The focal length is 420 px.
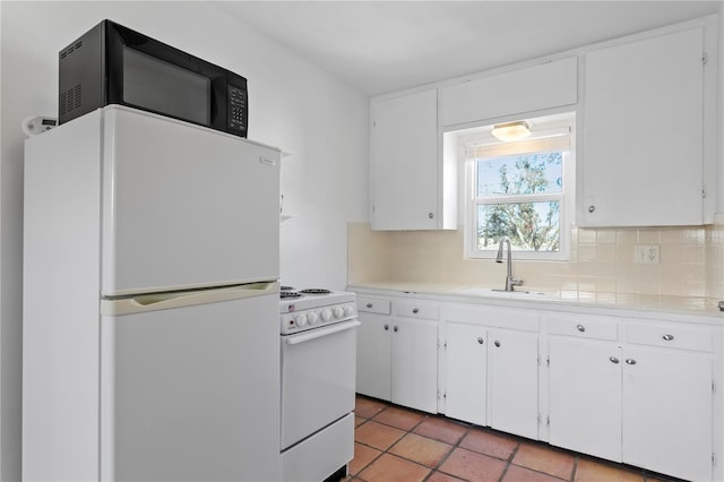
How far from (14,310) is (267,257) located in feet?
3.09

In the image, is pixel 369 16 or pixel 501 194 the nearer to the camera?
pixel 369 16

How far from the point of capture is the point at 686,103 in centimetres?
233

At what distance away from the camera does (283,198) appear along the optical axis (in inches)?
105

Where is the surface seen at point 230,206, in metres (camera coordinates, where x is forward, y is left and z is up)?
(1.49, 0.47, 0.12)

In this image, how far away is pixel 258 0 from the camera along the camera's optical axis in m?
2.17

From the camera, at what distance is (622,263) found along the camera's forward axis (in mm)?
2768

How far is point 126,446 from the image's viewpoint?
1164 mm

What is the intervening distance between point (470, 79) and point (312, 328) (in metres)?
2.19

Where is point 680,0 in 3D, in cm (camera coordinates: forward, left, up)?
(215, -165, 125)

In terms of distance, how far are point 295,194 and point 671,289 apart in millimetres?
2470

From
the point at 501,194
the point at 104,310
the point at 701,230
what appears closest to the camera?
the point at 104,310

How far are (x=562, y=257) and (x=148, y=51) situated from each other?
2.82m

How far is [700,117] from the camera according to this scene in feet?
7.53

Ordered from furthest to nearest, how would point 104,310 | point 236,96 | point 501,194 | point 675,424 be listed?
point 501,194
point 675,424
point 236,96
point 104,310

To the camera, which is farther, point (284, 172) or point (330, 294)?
point (284, 172)

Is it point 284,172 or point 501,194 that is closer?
point 284,172

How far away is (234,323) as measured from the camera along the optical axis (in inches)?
58.6

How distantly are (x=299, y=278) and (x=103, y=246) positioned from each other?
5.44 ft

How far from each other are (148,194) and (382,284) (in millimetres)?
2292

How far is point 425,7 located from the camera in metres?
2.23

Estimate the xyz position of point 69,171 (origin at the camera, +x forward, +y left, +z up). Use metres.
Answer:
(1.30, 0.91, 0.22)

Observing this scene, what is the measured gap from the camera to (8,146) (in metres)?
1.53
